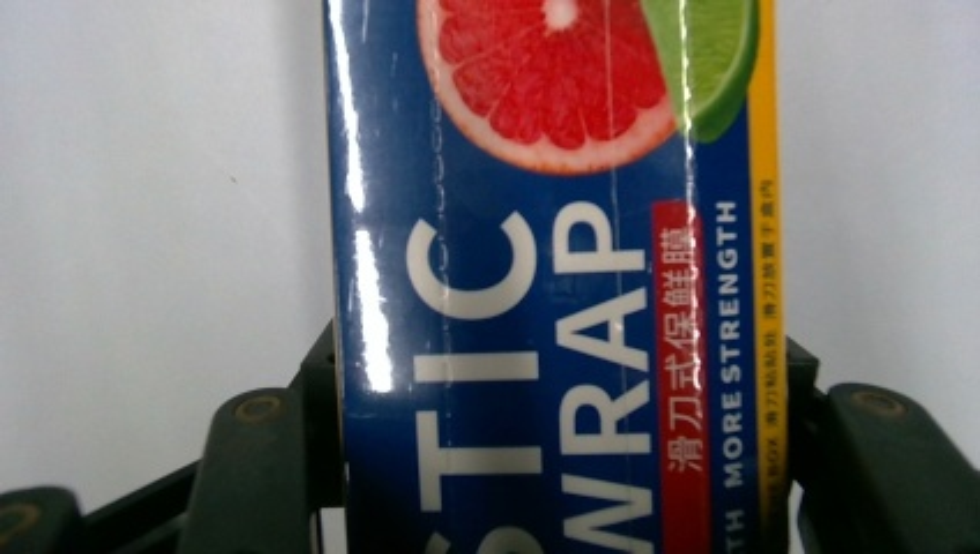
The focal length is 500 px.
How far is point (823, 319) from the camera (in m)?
0.12
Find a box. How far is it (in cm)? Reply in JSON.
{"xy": [555, 287], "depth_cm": 6.8}
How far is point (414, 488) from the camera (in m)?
0.07
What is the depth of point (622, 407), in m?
0.07
